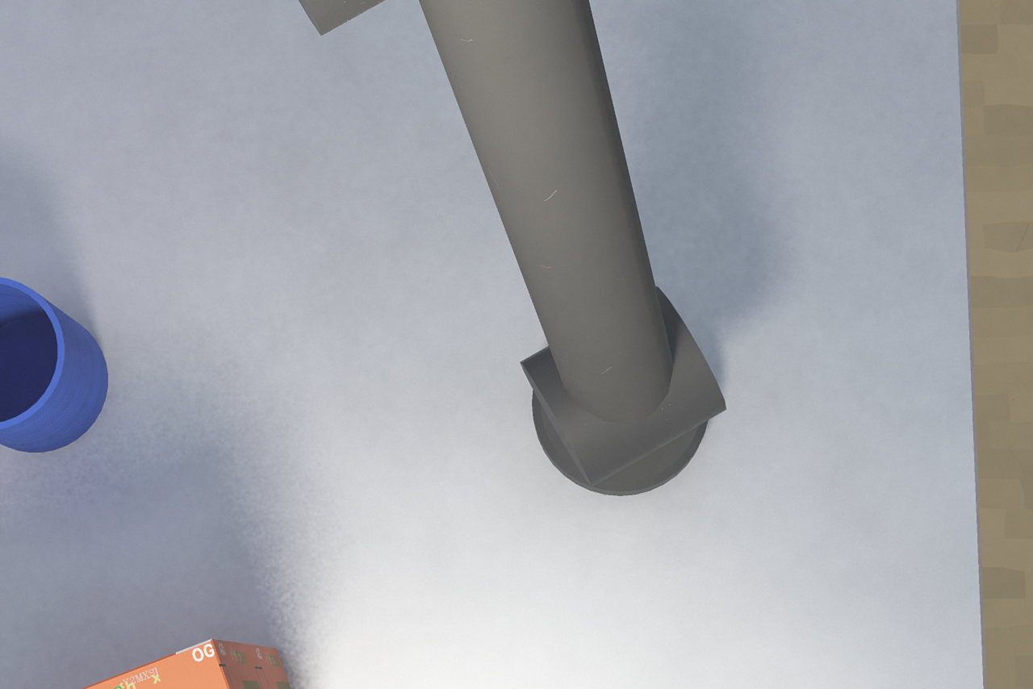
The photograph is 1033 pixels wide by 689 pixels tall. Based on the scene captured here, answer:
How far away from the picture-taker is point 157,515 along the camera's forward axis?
1.221 metres

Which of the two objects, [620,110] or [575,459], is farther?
[620,110]

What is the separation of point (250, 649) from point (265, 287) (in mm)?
205

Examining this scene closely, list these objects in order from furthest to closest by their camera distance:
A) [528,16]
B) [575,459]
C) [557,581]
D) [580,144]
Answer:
[557,581]
[575,459]
[580,144]
[528,16]

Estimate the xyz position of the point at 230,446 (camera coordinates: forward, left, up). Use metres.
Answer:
(1.224, 0.139, -0.050)

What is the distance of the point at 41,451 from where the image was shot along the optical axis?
1.222m

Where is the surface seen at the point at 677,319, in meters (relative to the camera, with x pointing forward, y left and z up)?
(1.099, -0.070, 0.011)

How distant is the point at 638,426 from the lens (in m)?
1.099

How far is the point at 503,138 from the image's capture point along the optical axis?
0.801 metres

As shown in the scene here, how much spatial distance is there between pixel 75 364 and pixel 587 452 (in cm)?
24.2

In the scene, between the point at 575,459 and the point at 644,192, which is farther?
the point at 644,192

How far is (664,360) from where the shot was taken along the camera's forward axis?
1.065 m

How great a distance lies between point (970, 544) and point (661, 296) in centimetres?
21.8

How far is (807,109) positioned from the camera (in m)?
1.240

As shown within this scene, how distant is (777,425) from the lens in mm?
1219

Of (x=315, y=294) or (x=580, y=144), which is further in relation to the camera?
(x=315, y=294)

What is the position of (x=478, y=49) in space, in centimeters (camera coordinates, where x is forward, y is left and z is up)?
(73.6, 1.1, 8.6)

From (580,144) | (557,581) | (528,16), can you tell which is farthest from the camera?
(557,581)

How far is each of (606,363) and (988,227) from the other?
119.4cm

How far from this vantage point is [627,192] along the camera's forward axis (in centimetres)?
89.2

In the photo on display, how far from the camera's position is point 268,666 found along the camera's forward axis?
1.150 m

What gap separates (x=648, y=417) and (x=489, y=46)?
0.388 metres

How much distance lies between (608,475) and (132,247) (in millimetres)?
281
